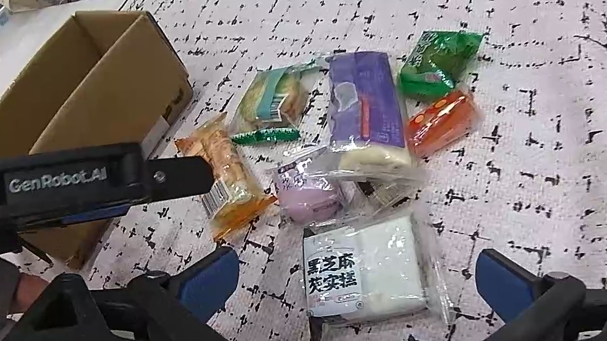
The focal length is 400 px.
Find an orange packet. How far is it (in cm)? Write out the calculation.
Pixel: (453, 114)
Edges: (431, 105), (454, 140)
Apparent span = √((454 - 431)² + (140 - 105)²) = 42 px
Physical span ≈ 2.6 cm
Distance = focal length × physical span / apparent span = 400 × 2.6 / 42 = 24.8 cm
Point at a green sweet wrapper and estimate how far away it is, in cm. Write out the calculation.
Pixel: (439, 58)
Edges: (415, 47), (461, 75)
Apparent span = √((461 - 415)² + (75 - 47)²) = 54 px
Physical span ≈ 3.6 cm
Distance = focal length × physical span / apparent span = 400 × 3.6 / 54 = 26.7 cm
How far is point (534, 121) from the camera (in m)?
0.24
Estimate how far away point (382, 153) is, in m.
0.21
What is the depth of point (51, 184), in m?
0.10
